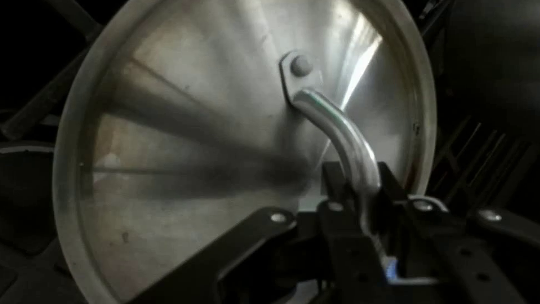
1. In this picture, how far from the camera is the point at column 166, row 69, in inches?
about 5.9 in
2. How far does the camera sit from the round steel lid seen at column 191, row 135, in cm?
about 15.7 cm
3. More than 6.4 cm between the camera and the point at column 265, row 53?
yes
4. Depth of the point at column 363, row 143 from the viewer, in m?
about 0.145 m
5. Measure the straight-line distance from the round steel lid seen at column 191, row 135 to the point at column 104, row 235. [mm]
about 49 mm
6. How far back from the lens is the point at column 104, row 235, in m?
about 0.155 m
